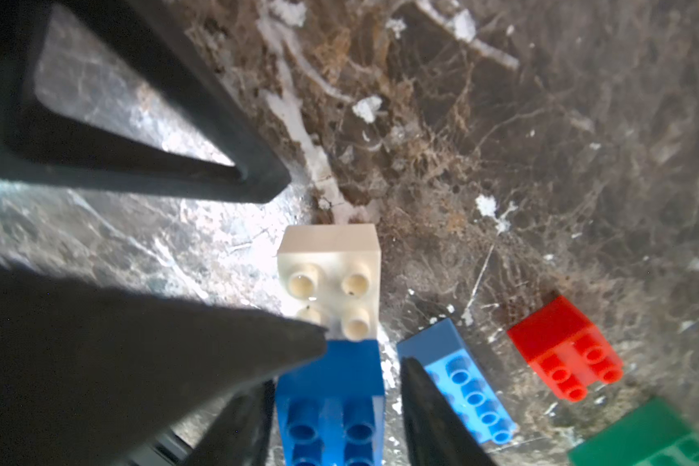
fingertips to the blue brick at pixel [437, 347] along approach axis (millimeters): 29
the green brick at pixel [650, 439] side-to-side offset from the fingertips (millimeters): right by 177
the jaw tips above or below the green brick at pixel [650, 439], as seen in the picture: above
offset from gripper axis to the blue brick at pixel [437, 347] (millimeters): right by 47; down by 21
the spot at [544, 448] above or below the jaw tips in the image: below
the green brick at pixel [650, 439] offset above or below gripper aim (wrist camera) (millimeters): down by 86
